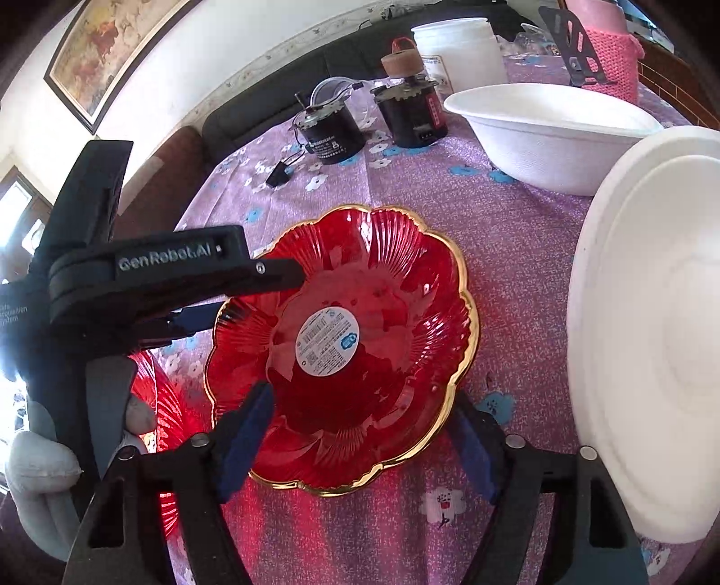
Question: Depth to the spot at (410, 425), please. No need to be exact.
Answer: 11cm

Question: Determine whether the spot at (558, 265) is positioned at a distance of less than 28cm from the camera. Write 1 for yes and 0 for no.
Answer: 1

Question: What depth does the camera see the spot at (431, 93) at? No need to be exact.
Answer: 18cm

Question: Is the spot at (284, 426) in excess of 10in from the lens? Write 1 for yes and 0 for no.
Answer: 0

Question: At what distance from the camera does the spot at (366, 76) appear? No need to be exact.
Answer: 88cm

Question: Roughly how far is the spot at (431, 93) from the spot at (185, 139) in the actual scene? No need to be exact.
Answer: 175cm

